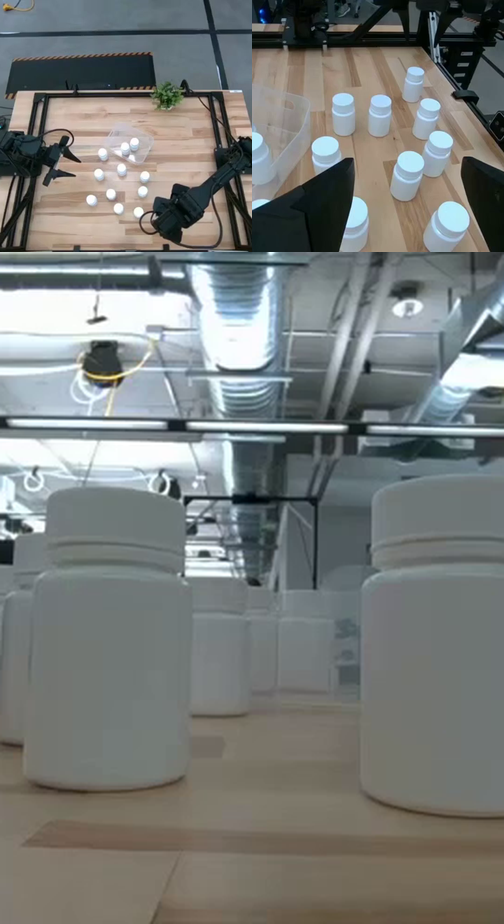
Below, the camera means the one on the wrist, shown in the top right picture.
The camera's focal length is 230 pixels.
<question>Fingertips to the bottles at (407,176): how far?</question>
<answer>Distance is 18.9 cm.</answer>
